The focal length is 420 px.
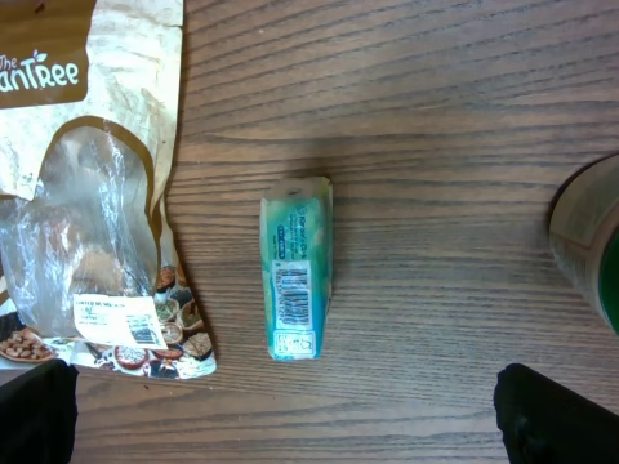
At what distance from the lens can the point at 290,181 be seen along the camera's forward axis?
19.6cm

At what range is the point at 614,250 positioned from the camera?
132 mm

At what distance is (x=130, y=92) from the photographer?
7.95 inches

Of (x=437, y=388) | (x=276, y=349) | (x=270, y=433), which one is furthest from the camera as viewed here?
(x=270, y=433)

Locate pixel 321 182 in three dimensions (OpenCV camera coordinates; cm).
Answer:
(0.6, -2.4, 19.9)

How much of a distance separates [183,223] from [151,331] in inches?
2.52

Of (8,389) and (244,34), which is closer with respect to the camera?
(8,389)

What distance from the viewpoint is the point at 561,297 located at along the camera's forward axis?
203 mm

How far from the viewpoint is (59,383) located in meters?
0.082

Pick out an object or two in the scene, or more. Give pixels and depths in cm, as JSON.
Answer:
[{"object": "slim teal box", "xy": [297, 271], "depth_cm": 17.5}]

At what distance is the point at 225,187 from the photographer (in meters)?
0.229

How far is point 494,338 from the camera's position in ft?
0.712

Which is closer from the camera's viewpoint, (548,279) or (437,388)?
(548,279)

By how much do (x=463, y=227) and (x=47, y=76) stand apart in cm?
21.9

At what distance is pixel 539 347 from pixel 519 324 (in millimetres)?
16

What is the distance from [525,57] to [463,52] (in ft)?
0.083

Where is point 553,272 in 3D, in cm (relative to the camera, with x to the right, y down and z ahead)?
(11.6, 1.9, 20.1)

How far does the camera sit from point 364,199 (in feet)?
0.698
